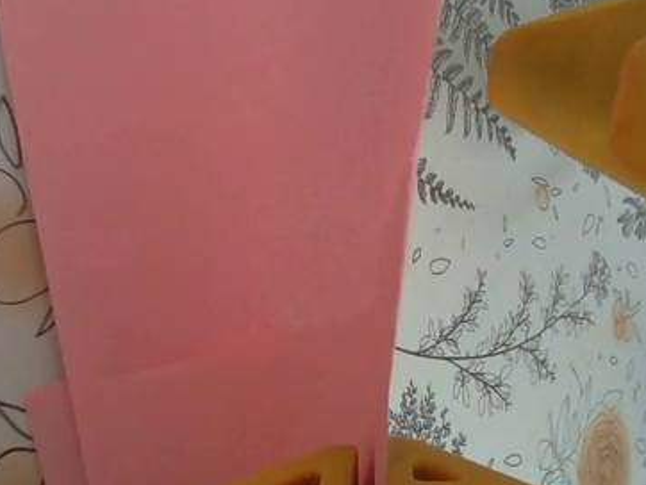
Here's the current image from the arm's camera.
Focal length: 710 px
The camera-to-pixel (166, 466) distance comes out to 10.7 cm.
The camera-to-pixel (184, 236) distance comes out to 11.0 cm.
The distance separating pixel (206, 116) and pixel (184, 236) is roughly 2.0 cm.
